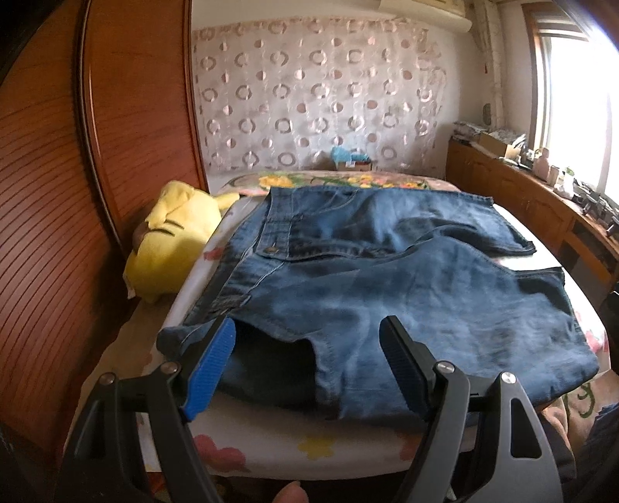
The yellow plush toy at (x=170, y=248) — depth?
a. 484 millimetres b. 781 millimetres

a

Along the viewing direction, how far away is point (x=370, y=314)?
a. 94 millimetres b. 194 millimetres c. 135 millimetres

b

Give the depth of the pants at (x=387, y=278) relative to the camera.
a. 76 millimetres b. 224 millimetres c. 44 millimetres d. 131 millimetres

b

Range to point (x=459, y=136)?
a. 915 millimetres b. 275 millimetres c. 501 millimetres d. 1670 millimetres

d

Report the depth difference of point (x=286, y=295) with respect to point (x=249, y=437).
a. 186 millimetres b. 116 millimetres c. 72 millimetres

c

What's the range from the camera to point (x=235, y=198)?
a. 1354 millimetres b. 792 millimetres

b

